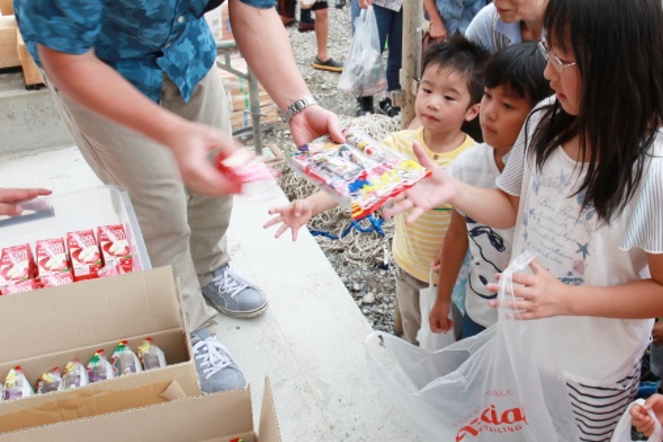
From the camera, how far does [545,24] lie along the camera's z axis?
5.46 ft

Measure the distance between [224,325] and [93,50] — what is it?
110 cm

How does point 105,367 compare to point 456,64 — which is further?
point 456,64

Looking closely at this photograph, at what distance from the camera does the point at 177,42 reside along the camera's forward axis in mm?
2255

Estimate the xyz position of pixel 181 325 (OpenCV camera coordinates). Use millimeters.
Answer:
(-363, 256, 1929)

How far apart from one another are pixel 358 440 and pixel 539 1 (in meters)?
1.78

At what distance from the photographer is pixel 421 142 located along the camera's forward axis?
2508mm

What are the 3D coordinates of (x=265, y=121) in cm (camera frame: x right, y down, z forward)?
(-43, -68, 507)

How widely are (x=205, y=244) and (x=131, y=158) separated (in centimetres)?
58

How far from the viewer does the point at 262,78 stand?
248 cm

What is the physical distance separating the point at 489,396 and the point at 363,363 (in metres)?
0.65

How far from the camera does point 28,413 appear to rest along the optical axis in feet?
5.42

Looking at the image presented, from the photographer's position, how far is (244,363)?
101 inches

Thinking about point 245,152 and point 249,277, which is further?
point 249,277

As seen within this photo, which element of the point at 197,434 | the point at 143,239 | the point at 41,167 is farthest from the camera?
the point at 41,167

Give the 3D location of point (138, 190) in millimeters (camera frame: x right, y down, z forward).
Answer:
(-575, -98, 2349)

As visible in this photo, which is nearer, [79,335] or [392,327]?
[79,335]

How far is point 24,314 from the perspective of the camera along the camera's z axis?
1.87m

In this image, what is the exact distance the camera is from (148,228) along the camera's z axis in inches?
95.9

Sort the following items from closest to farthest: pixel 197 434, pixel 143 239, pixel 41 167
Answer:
1. pixel 197 434
2. pixel 143 239
3. pixel 41 167

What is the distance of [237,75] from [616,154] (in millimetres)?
3042

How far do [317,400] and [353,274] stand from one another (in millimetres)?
1390

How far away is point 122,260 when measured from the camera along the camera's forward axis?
2150mm
